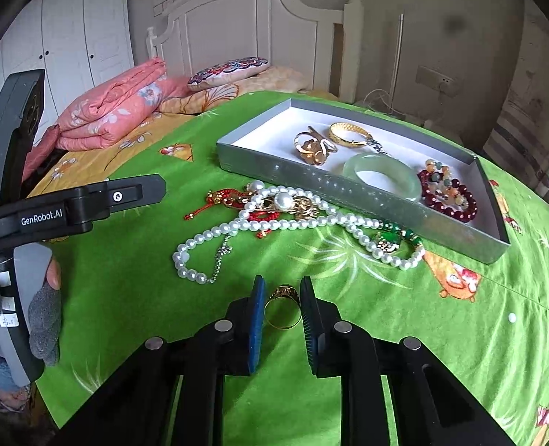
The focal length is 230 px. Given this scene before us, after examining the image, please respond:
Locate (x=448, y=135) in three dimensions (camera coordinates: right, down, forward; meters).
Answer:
(0.703, -0.364, 0.664)

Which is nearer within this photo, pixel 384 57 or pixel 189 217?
pixel 189 217

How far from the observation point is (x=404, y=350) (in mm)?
58

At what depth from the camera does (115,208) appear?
10.3 cm

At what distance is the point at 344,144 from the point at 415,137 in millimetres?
109

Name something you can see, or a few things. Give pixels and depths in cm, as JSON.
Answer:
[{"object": "green blanket", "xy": [414, 313], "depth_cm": 11.8}]

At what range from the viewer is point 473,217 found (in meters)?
0.162

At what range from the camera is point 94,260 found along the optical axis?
153 millimetres

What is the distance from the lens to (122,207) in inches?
4.22

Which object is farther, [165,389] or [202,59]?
[202,59]

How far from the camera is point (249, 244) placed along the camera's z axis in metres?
0.161

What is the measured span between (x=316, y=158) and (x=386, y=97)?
0.819m

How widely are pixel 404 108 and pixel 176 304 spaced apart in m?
1.078

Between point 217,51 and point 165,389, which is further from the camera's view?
point 217,51

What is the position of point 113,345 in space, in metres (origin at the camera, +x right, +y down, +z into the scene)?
(-0.109, 0.081, 0.106)

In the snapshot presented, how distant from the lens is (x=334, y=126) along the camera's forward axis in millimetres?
269

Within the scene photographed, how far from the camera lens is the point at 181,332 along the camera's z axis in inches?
4.59

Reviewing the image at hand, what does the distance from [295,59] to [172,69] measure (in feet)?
3.202
